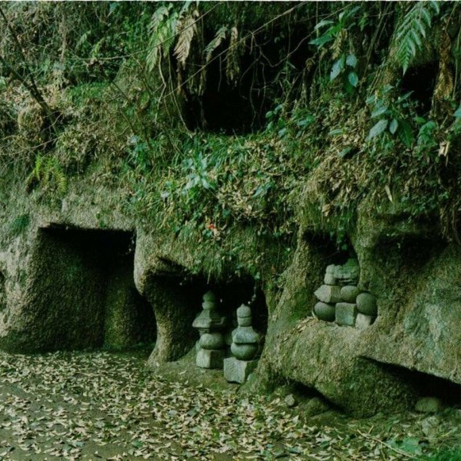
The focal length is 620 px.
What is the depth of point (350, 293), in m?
5.20
